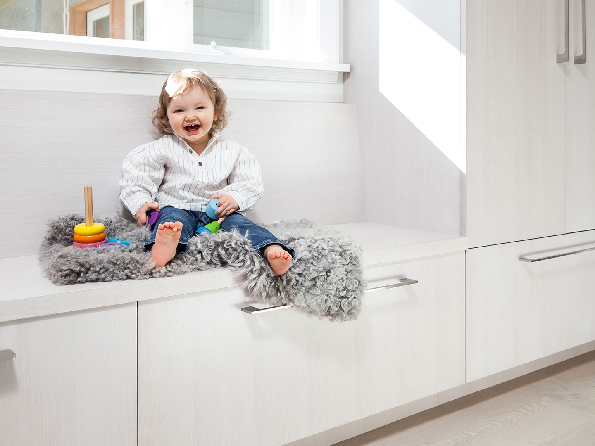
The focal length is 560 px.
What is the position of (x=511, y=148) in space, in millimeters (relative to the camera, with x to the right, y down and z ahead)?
(622, -216, 1630)

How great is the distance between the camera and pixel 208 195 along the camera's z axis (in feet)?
4.58

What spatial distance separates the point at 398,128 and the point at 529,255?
0.55 m

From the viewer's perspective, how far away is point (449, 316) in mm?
1507

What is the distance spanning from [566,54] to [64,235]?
1543mm

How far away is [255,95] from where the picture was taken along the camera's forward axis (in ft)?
5.62

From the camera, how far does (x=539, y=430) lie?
4.94 feet

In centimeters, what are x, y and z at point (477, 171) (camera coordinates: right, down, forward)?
(50, -14, 155)

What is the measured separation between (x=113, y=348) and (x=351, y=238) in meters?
0.57

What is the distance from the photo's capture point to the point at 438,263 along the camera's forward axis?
147cm

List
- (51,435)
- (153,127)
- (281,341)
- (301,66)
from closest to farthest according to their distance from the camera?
(51,435)
(281,341)
(153,127)
(301,66)

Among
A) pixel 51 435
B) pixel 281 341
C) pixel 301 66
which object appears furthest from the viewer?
pixel 301 66

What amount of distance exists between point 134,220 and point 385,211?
2.55 ft

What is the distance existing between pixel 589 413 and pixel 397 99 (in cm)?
107

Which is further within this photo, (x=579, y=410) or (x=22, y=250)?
(x=579, y=410)

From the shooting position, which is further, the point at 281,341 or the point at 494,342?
the point at 494,342

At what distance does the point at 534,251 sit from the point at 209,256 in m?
1.07

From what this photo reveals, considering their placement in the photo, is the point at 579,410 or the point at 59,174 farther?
the point at 579,410

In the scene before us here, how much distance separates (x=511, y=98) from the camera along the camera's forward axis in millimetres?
1622

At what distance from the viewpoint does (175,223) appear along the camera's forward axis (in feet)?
3.46

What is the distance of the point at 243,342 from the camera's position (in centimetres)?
114

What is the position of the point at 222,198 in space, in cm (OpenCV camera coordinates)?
(-18, -6, 133)

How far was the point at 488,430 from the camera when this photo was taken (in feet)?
4.95
